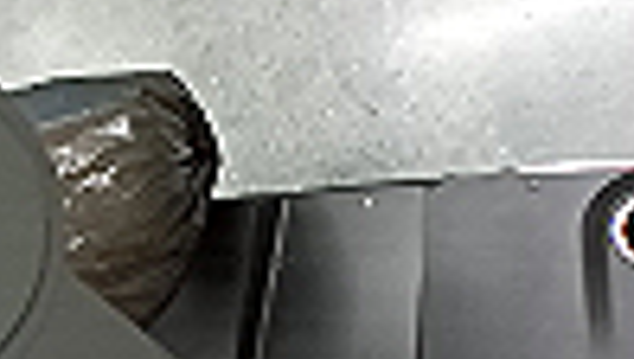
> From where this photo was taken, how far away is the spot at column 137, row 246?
459 millimetres
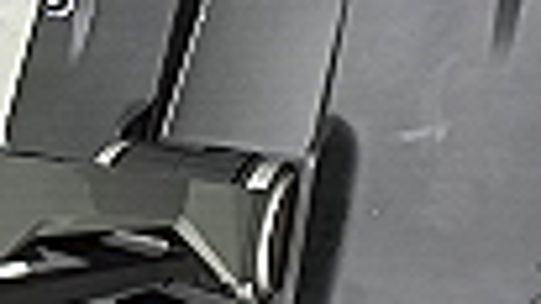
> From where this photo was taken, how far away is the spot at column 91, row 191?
209 millimetres
